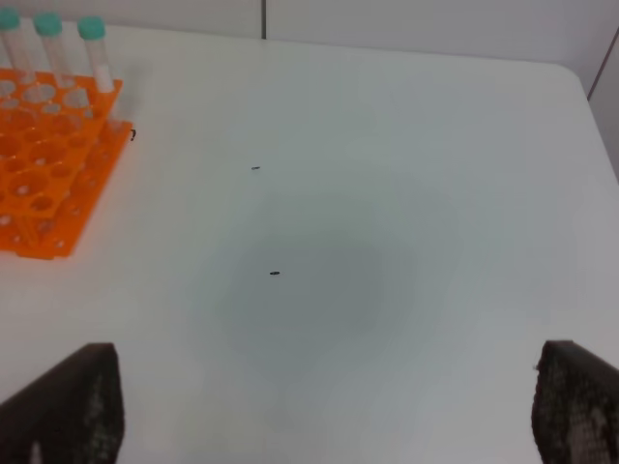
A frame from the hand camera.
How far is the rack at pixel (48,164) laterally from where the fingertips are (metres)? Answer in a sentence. The horizontal offset in the image from the tool tip to the rack at pixel (48,164) is 0.196 m to the left.
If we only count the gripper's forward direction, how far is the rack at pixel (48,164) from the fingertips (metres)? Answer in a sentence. Only counting the approach direction, the rack at pixel (48,164) is forward of the fingertip plane by 0.353 m.
